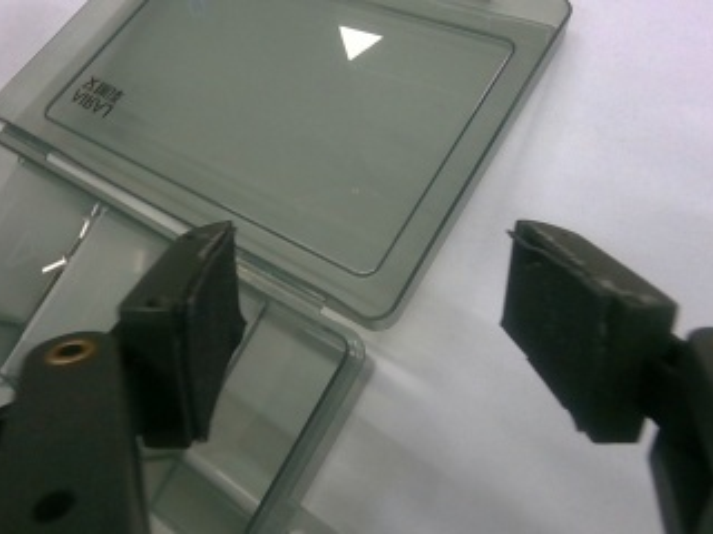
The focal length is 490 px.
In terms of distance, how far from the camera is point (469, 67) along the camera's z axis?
0.183m

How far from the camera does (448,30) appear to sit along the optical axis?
0.621ft

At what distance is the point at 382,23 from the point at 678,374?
0.177m

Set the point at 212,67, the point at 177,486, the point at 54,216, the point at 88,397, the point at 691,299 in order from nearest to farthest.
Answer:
the point at 88,397, the point at 691,299, the point at 177,486, the point at 54,216, the point at 212,67

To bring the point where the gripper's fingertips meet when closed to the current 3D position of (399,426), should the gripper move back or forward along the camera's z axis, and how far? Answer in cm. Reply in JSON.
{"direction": "forward", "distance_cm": 4.3}

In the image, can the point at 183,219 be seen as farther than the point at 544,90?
Yes

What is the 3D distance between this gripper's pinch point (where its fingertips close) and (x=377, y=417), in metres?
0.063

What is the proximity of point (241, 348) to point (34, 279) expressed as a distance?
0.324 ft

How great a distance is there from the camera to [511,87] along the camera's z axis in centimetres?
17.7

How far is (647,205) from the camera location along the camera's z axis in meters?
0.156

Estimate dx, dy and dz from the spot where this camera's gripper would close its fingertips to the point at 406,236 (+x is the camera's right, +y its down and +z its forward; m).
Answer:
(0.013, -0.017, 0.059)

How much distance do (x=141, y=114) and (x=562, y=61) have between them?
0.177 m

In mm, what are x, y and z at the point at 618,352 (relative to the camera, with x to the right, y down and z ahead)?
(39, 13, 73)

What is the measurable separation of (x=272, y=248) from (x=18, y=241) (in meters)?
0.102

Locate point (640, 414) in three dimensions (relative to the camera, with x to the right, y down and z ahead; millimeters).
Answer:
(44, 23, 77)

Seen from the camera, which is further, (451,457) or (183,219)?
(183,219)

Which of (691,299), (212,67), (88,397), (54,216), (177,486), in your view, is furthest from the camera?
(212,67)

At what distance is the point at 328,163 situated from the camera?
0.186 m

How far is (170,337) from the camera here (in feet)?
0.231

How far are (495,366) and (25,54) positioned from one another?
0.283 meters

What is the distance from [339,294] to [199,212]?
70 millimetres

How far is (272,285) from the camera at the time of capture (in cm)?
17.8

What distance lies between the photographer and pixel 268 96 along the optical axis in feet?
0.664

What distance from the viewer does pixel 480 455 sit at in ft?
0.485

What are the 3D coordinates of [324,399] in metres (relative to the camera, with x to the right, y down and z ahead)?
(-0.011, 0.044, 0.161)

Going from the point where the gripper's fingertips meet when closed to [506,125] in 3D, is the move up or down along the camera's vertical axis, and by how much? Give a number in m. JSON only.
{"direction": "up", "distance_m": 0.056}

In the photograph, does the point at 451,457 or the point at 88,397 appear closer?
the point at 88,397
